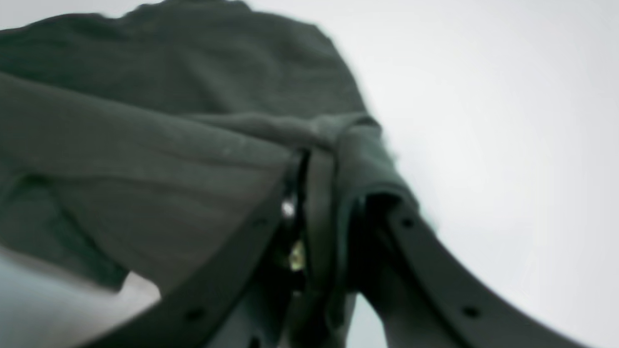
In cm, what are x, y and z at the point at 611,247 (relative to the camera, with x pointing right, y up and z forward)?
(26.0, -6.3, 27.2)

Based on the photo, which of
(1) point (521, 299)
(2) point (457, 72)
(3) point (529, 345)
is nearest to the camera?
(3) point (529, 345)

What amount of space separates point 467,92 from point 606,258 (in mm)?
197

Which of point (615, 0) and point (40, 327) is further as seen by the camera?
point (615, 0)

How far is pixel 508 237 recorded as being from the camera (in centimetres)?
27.9

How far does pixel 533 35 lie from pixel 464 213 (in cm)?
24.9

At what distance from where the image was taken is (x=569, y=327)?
244 millimetres

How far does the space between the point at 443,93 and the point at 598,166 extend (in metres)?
0.162

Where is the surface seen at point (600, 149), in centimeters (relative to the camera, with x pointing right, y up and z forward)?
(28.4, 2.4, 31.4)

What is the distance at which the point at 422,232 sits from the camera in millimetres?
79

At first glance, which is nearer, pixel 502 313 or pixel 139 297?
pixel 502 313

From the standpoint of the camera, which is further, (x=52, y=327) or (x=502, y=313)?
(x=52, y=327)

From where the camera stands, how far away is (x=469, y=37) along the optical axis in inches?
15.19

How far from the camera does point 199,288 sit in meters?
0.064

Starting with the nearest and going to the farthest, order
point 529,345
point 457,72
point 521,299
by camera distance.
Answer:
point 529,345, point 521,299, point 457,72

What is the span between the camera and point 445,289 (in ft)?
0.198

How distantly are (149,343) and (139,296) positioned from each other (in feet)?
0.819

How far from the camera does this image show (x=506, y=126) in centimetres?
33.0

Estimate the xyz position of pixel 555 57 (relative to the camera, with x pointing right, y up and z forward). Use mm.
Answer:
(276, 130, 369)

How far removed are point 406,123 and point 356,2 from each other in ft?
0.581

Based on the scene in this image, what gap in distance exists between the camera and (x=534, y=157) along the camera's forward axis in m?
0.313

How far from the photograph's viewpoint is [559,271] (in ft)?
0.867
